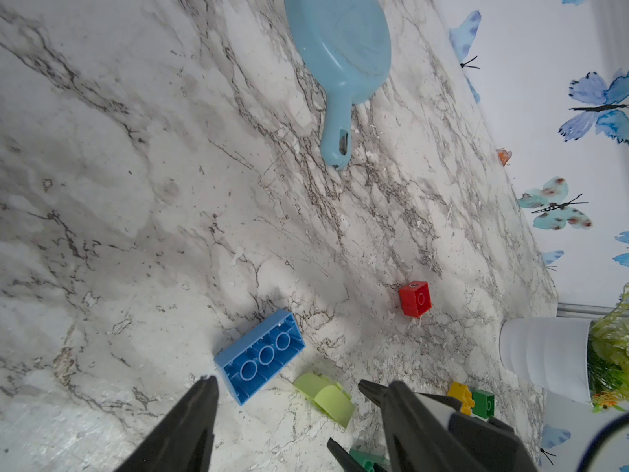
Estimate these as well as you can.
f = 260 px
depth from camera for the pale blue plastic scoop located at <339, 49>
25.6 cm
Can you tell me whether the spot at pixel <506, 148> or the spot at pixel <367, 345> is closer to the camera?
The spot at pixel <367, 345>
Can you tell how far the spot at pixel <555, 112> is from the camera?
47.1 cm
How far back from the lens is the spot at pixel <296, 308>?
23.9 cm
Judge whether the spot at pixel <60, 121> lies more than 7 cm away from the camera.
Yes
